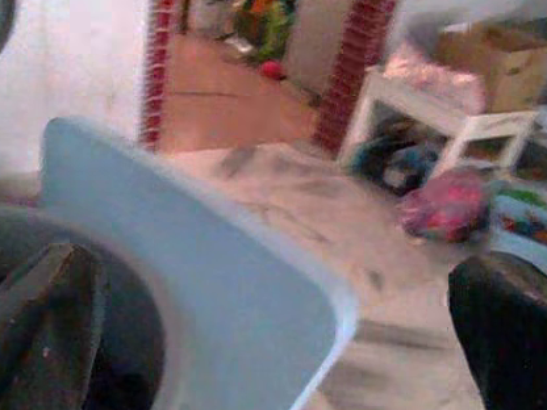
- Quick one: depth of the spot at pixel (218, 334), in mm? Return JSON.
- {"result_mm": 454}
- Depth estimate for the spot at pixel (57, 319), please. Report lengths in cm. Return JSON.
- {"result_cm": 7.3}
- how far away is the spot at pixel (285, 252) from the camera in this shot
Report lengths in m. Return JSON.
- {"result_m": 0.409}
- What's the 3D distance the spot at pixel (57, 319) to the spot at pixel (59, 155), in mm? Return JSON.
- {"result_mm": 518}
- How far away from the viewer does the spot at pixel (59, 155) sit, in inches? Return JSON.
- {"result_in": 21.6}
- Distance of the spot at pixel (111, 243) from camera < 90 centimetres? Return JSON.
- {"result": true}
